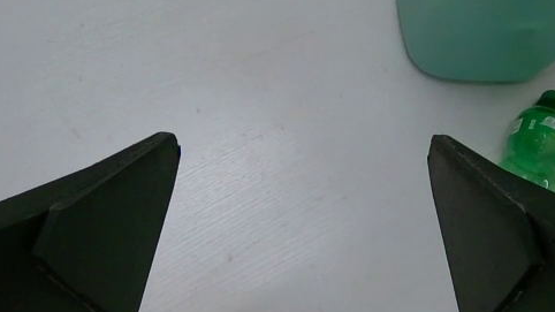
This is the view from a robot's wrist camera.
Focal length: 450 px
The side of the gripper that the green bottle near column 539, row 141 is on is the right.
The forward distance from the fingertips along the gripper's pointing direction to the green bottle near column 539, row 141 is 171 millimeters.
